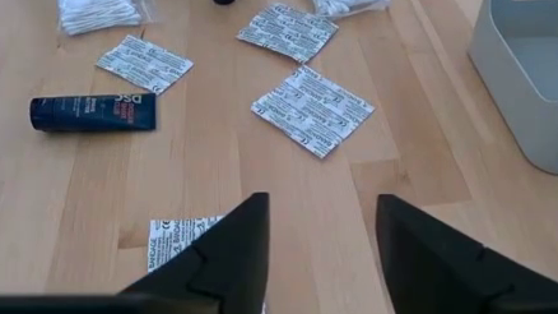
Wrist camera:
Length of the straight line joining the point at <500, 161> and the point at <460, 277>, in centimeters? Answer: ~33.6cm
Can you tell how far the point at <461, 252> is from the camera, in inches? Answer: ~2.9in
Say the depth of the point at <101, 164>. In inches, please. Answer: ~14.0in
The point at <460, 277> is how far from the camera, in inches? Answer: ~2.6in
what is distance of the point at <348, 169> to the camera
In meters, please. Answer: ~0.353m
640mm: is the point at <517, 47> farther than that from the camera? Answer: no
